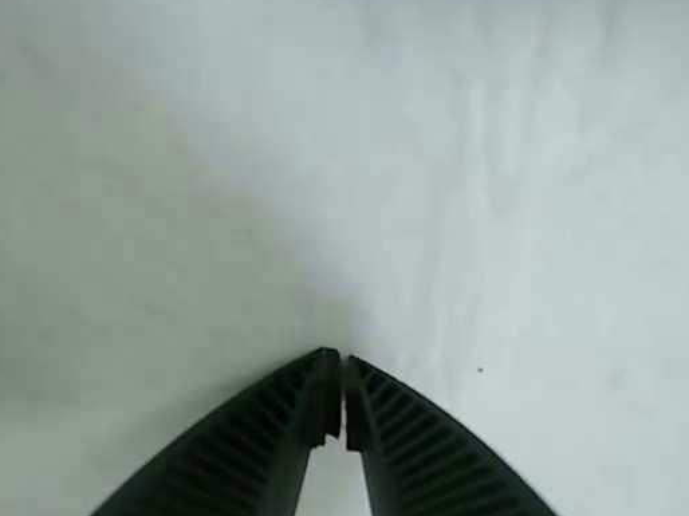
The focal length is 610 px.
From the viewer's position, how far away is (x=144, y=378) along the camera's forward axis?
12.7 cm

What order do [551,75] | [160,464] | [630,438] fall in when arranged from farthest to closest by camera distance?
1. [630,438]
2. [551,75]
3. [160,464]

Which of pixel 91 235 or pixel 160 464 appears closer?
pixel 160 464

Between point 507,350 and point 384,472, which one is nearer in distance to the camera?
point 384,472

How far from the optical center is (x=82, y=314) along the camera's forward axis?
12.3 centimetres

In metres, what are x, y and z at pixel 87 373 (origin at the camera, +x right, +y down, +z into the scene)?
(-0.053, 0.024, 0.126)

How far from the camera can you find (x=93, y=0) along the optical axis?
107 mm

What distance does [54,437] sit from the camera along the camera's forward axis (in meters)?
0.13

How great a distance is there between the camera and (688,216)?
127 mm

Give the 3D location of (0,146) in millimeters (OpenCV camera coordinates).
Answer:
(-63, -20, 113)

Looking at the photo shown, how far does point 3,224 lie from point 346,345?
0.07 m

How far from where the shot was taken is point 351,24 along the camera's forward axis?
11.1 cm

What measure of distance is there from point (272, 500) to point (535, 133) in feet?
0.27

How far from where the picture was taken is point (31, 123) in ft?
0.37

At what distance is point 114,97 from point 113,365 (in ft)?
0.17

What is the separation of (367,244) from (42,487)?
0.09 metres

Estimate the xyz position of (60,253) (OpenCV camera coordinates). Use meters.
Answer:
(-0.055, -0.001, 0.120)

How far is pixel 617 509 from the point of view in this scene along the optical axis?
0.15 metres

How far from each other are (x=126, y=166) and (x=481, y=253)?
7.2cm

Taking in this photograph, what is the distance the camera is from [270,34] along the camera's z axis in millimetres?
112

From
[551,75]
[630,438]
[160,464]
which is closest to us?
[160,464]

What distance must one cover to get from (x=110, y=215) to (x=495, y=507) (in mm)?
86

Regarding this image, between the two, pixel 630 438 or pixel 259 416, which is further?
pixel 630 438
